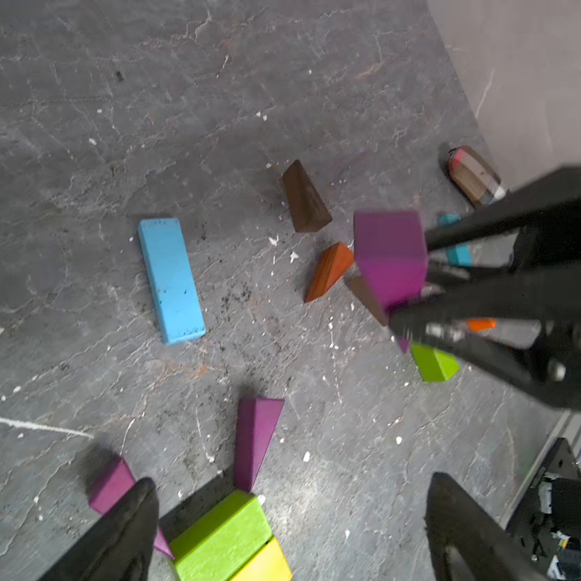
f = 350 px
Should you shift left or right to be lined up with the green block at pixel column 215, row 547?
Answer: The green block at pixel column 215, row 547 lies to the gripper's left.
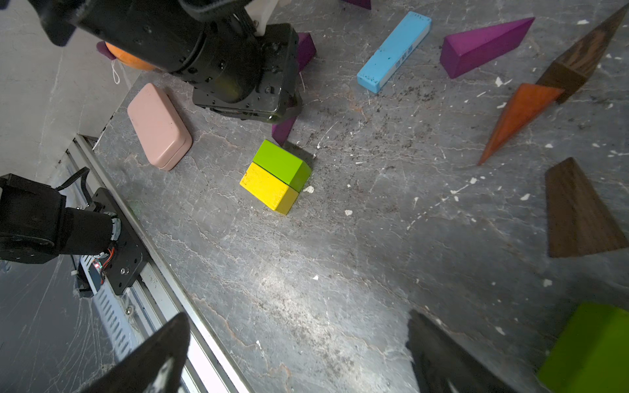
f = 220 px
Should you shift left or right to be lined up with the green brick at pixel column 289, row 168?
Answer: The green brick at pixel column 289, row 168 lies to the gripper's left.
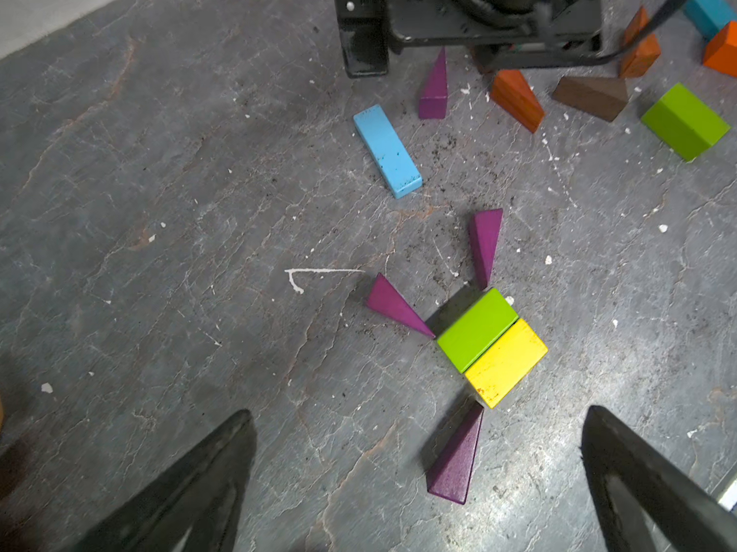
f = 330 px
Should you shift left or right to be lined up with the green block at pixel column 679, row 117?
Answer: The green block at pixel column 679, row 117 lies to the gripper's right.
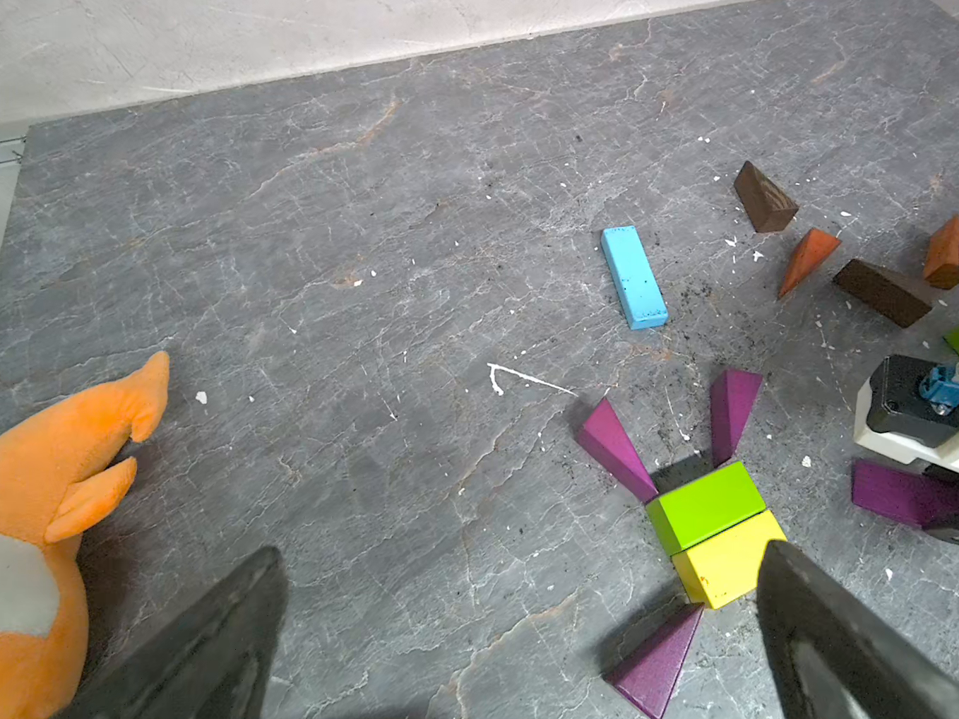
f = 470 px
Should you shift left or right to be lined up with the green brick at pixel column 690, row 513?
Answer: The green brick at pixel column 690, row 513 lies to the gripper's right.
